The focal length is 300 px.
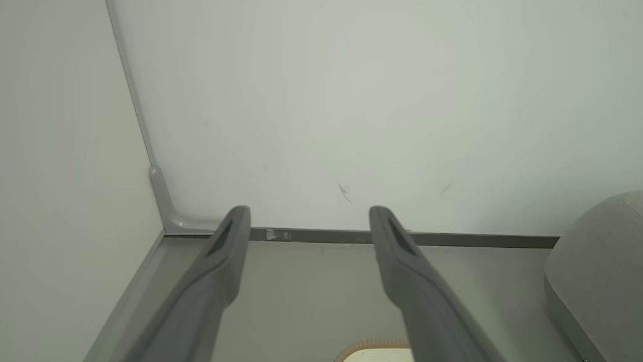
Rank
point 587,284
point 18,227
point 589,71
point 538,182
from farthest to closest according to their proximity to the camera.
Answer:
1. point 538,182
2. point 589,71
3. point 587,284
4. point 18,227

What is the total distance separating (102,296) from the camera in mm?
571

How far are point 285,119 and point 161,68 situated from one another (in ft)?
1.01

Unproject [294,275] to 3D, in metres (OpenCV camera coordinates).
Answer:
(-0.072, 0.256, 0.803)

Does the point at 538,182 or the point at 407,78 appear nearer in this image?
the point at 407,78

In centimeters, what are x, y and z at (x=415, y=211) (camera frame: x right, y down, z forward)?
(27.1, 8.7, 86.8)

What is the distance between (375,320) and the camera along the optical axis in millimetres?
692

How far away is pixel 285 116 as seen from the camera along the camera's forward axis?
0.74 metres

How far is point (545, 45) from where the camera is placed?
0.64 meters

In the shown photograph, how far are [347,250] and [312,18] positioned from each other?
612 millimetres

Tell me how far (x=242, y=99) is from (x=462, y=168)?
58.8cm

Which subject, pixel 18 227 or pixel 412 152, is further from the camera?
pixel 412 152

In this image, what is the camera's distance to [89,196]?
21.86 inches

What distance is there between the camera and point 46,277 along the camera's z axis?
17.61 inches

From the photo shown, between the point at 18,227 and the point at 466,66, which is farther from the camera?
the point at 466,66

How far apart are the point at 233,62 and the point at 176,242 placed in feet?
1.81

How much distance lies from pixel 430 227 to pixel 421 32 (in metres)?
0.53

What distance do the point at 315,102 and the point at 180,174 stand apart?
42.5 cm

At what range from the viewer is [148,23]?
0.65 meters

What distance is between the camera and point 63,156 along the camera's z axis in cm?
49.5

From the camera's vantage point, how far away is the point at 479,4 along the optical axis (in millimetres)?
609

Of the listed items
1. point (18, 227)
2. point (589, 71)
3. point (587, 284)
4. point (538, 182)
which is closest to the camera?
point (18, 227)

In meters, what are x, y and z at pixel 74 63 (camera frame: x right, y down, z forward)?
(-0.445, -0.214, 0.527)
